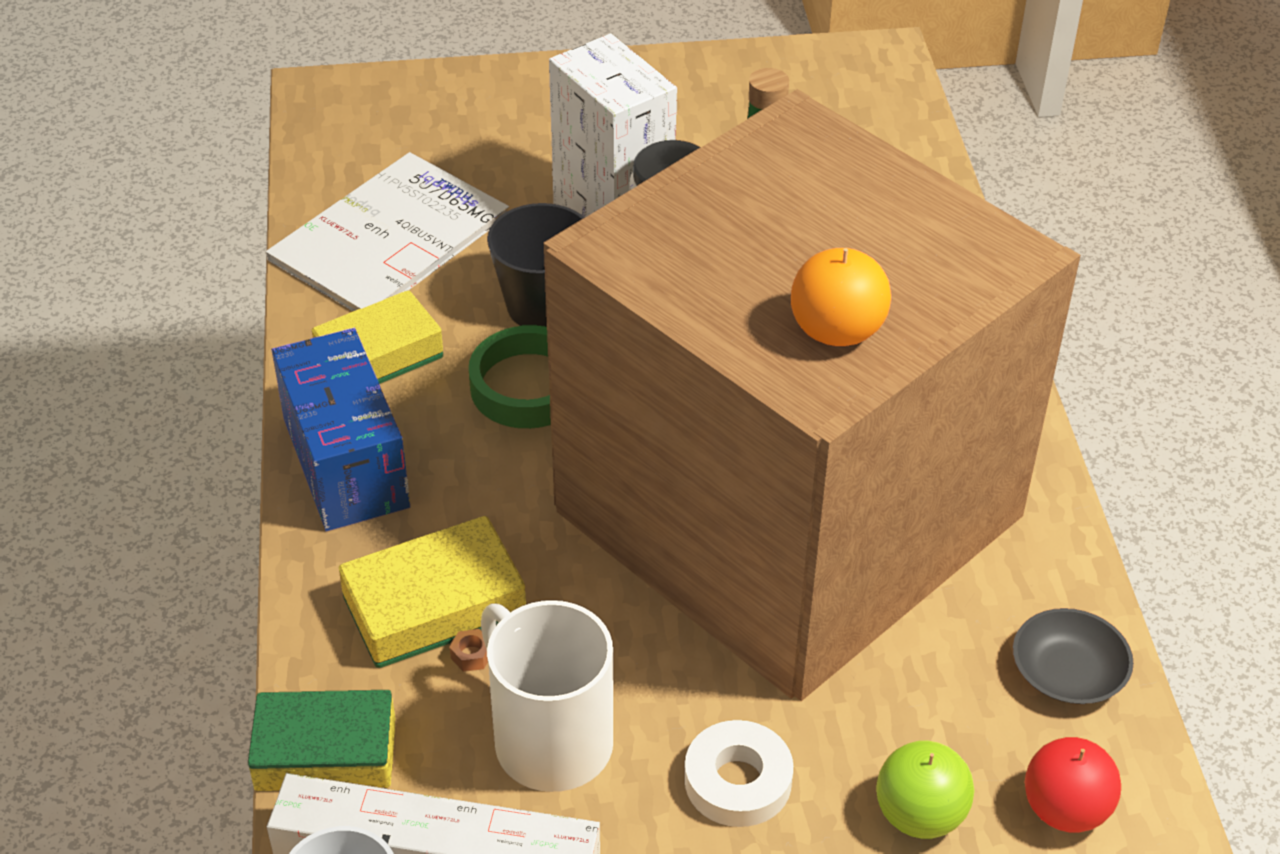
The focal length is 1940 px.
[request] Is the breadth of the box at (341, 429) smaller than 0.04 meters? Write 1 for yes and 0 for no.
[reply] 0
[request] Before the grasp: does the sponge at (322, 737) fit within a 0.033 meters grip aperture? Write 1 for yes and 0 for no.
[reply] 0
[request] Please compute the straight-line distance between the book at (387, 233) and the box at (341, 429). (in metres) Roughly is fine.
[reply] About 0.3 meters.
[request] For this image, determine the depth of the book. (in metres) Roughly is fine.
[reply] That's 1.7 meters.
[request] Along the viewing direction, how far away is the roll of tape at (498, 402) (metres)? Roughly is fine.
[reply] Roughly 1.5 meters from the viewpoint.
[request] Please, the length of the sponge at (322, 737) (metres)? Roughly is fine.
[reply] around 0.1 meters
